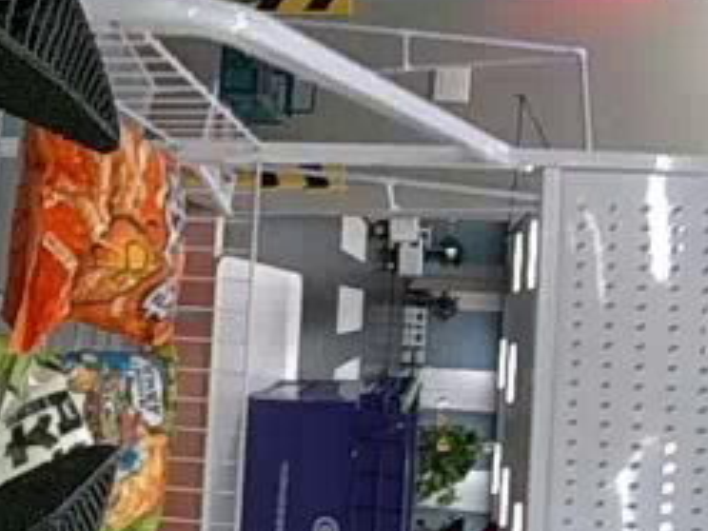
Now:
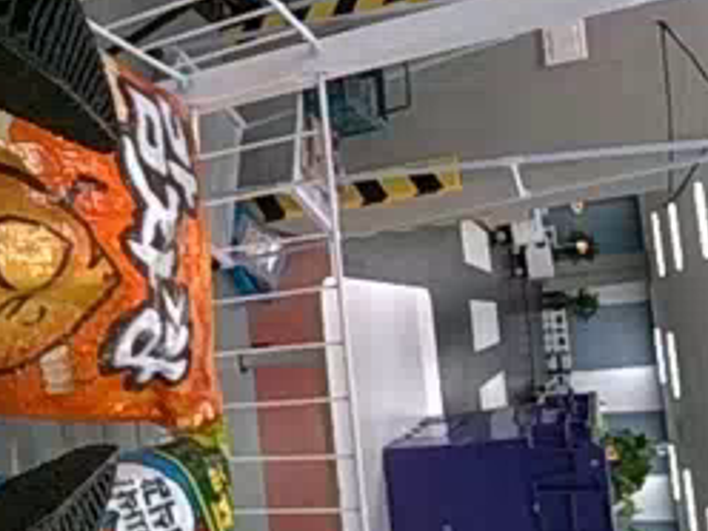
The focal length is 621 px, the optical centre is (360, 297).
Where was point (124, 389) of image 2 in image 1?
[136, 319]
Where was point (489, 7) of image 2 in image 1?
[353, 153]
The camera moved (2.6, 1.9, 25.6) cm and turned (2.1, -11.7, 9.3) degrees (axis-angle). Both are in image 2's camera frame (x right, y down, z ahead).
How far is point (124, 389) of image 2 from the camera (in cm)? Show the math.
Match in image 1: (136, 319)
Lens distortion: small
With the camera's turn undone = (136, 319) rotated by (-2.1, 11.7, -9.3) degrees = (278, 364)
Shift in x = 278 - 124 = 154 px
Pixels from centre = 278 - 360 = -82 px
Depth = (focal length * move right - pixels from centre * move ahead) / shift = (621 * 2.6 - (-82) * 25.6) / 154 = (1614.6 - (-2099.2)) / 154 = 3713.8 / 154 = 24.1 cm
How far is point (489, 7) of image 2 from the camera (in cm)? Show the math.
Match in image 1: (353, 153)
Lens distortion: small
With the camera's turn undone = (353, 153) rotated by (-2.1, 11.7, -9.3) degrees = (459, 167)
Shift in y = 167 - 7 = 160 px
Pixels from centre = 167 - 297 = -130 px
Depth = (focal length * move down - pixels from centre * move ahead) / shift = (621 * 1.9 - (-130) * 25.6) / 160 = (1179.9 - (-3328)) / 160 = 4507.9 / 160 = 28.2 cm
